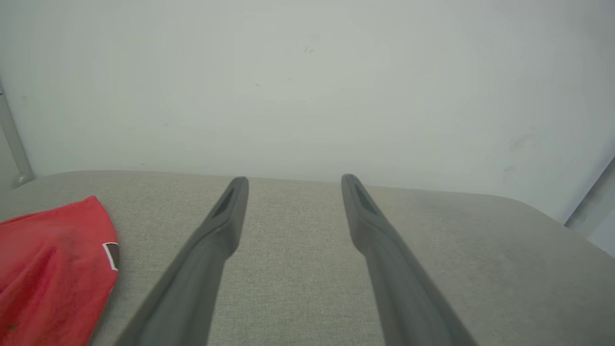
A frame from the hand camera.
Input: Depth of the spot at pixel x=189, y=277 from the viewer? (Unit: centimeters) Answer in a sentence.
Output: Judging by eye, the spot at pixel x=189, y=277 is 6.3 cm from the camera.
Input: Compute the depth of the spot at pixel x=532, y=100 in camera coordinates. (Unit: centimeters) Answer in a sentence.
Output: The picture puts the spot at pixel x=532, y=100 at a depth of 67.7 cm.
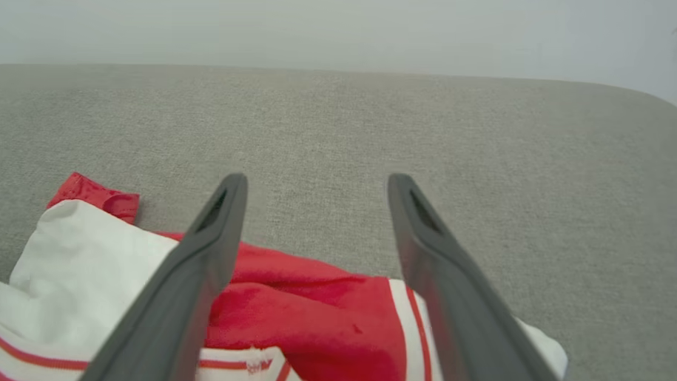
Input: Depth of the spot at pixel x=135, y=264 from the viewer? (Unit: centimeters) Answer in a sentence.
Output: Judging by eye, the spot at pixel x=135, y=264 is 19.1 cm from the camera.
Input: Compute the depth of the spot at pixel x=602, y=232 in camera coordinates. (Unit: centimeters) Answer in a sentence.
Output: The picture puts the spot at pixel x=602, y=232 at a depth of 26.3 cm.
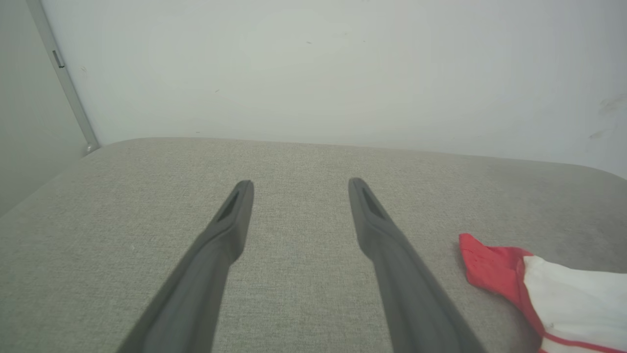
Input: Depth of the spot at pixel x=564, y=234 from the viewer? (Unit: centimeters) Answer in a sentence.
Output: Judging by eye, the spot at pixel x=564, y=234 is 28.8 cm from the camera.
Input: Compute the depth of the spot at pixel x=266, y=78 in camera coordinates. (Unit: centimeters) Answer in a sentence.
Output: The picture puts the spot at pixel x=266, y=78 at a depth of 54.8 cm.
